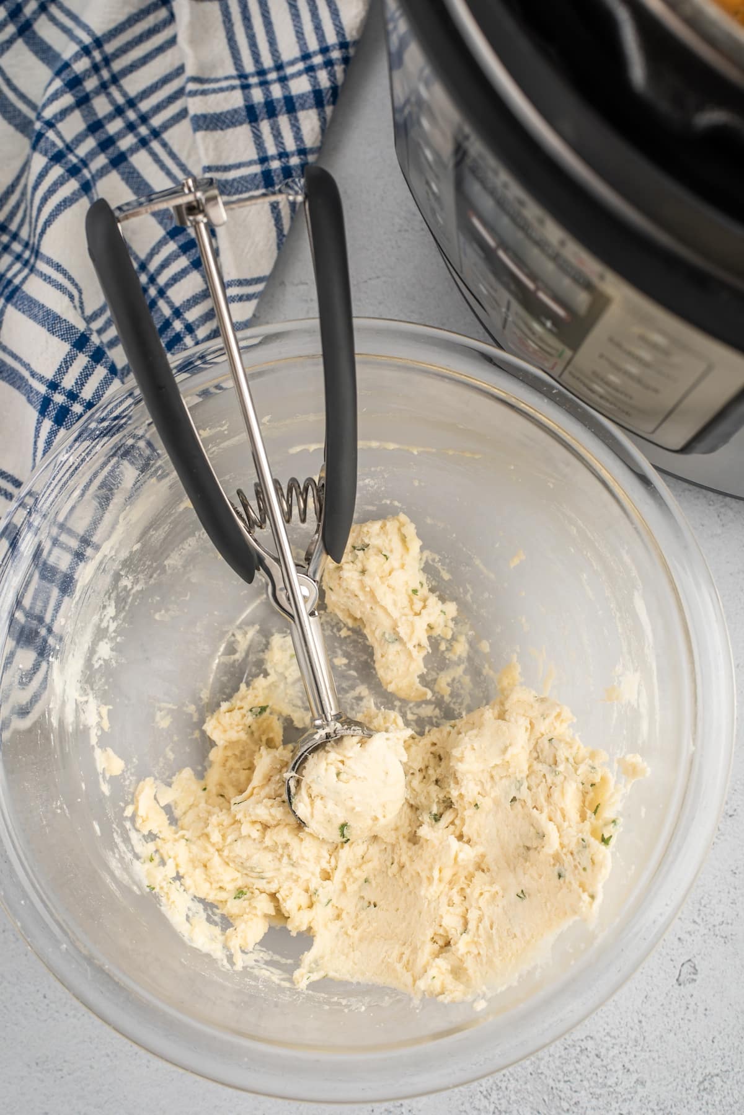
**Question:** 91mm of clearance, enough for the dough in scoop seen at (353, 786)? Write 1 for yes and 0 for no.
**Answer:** 1

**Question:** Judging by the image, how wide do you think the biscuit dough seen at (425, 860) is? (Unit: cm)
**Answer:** Looks like 17.5cm.

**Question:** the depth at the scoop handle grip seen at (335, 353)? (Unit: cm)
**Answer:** The scoop handle grip seen at (335, 353) sits about 34.9cm away.

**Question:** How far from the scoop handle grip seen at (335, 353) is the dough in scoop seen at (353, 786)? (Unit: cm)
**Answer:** The distance is about 14.8cm.

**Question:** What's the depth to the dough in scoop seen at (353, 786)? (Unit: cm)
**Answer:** Looks like 39.6cm.

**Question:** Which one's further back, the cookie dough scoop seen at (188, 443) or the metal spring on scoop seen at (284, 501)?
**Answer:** The farther one is the metal spring on scoop.

